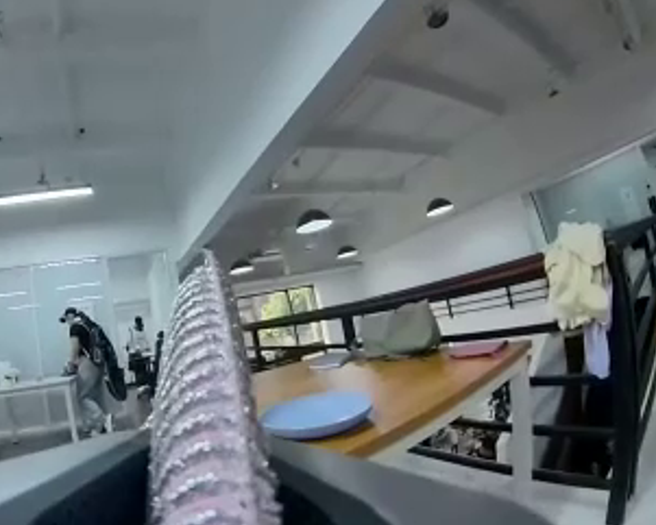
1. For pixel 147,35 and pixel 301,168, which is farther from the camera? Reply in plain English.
When pixel 147,35 and pixel 301,168 are compared by camera distance, the farther is pixel 301,168.
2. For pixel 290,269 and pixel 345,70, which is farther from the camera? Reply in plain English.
When pixel 290,269 and pixel 345,70 are compared by camera distance, the farther is pixel 290,269.
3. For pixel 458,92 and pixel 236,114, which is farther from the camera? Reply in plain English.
When pixel 458,92 and pixel 236,114 are compared by camera distance, the farther is pixel 458,92.
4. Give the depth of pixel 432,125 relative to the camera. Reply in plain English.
Relative to the camera, pixel 432,125 sits at a depth of 5.46 m.
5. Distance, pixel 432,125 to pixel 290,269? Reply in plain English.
The direct distance between pixel 432,125 and pixel 290,269 works out to 3.76 m.
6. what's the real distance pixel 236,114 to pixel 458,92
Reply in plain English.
A straight line from pixel 236,114 to pixel 458,92 would be 3.74 m long.
